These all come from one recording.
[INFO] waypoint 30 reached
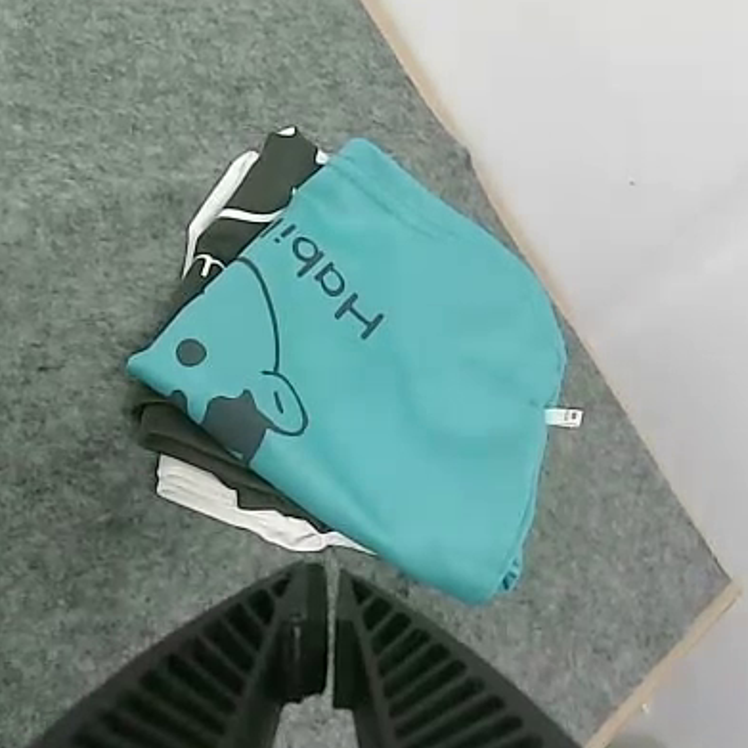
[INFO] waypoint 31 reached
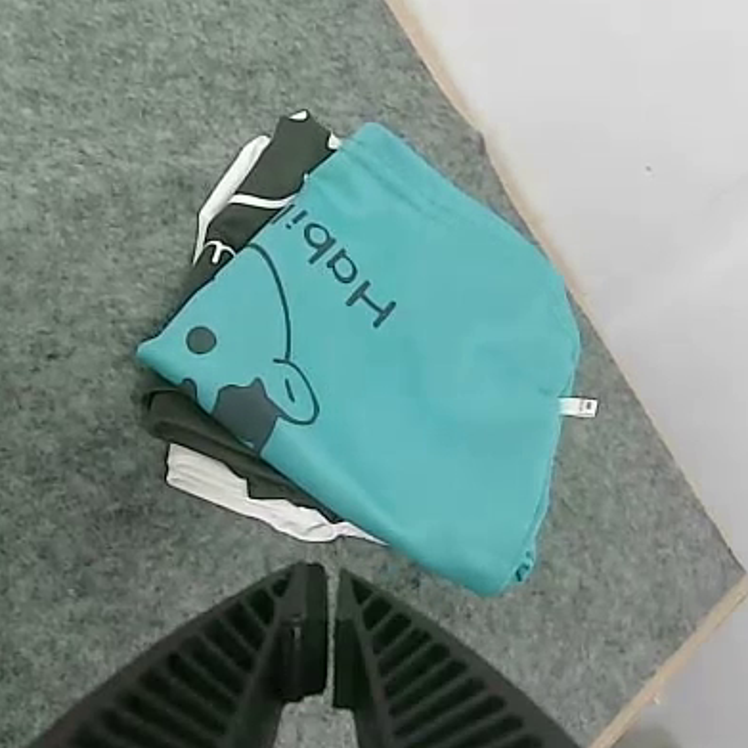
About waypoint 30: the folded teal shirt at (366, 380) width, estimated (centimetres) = 13.9
